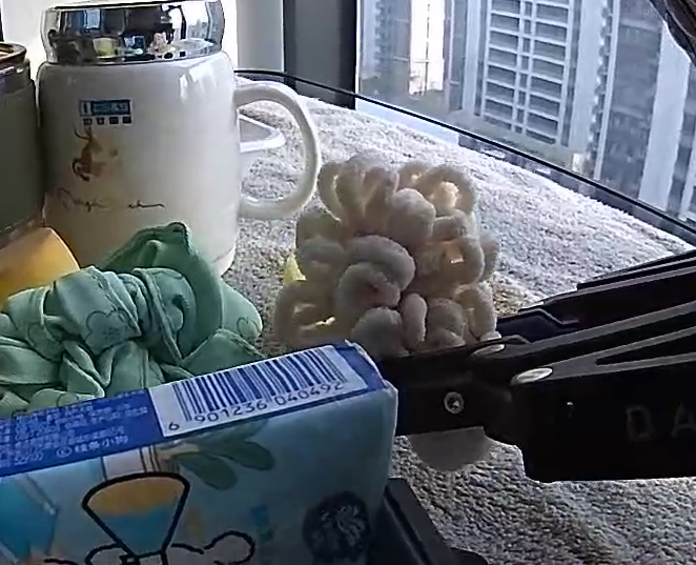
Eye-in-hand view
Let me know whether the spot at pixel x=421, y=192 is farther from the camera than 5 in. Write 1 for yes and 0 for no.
1
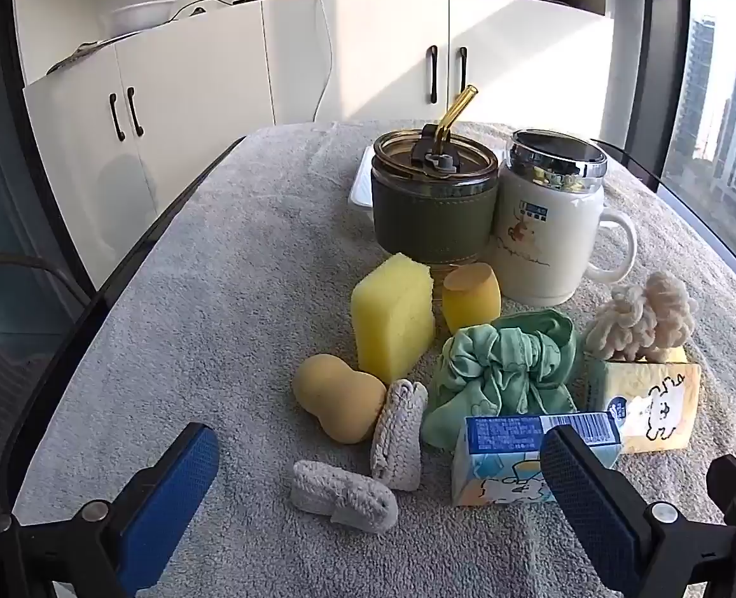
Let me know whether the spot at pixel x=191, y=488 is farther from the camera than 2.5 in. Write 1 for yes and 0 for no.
1
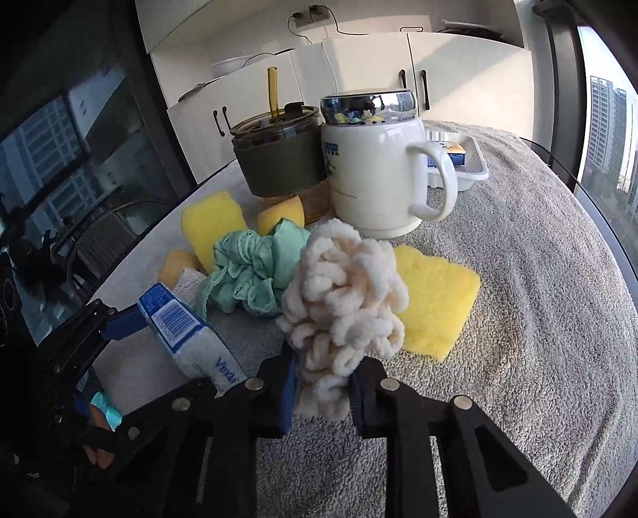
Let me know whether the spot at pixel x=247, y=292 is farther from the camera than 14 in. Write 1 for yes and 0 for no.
0
